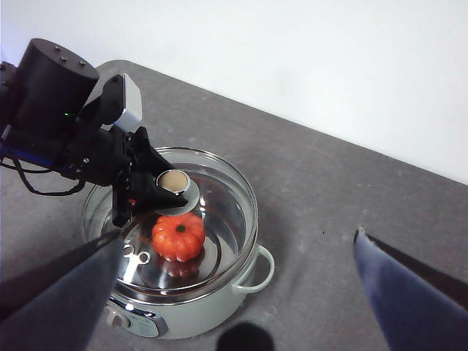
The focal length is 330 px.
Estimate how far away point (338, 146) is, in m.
0.80
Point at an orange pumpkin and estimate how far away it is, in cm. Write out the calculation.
Location: (177, 235)
Edge pixels: (151, 242), (204, 235)
Span in the image = sqrt((204 - 151)^2 + (242 - 235)^2) = 53 px
Real span: about 7.9 cm
Distance from the camera = focal length * real span / span in the image = 330 * 7.9 / 53 = 49.2 cm
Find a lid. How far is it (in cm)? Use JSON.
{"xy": [227, 198], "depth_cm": 53.2}
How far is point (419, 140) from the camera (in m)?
0.74
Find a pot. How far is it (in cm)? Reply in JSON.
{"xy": [220, 308], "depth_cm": 43.8}
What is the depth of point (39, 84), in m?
0.28
